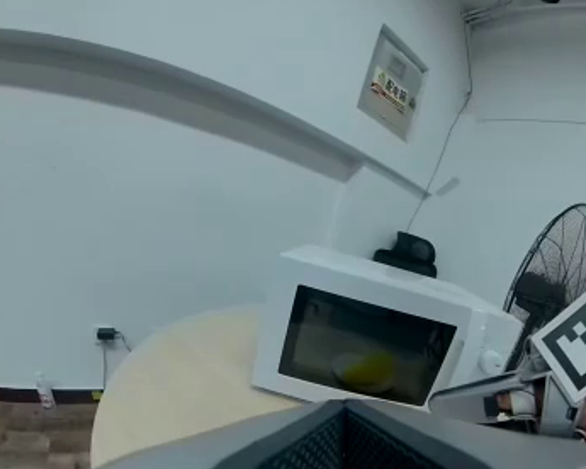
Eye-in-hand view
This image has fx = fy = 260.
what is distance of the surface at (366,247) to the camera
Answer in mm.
roughly 1568 mm
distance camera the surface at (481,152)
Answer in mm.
roughly 1492 mm
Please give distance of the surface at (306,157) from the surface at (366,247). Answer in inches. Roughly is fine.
roughly 26 in
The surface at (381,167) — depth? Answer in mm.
roughly 1460 mm
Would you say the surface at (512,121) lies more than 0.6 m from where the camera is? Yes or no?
yes
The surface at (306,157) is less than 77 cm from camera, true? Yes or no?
no
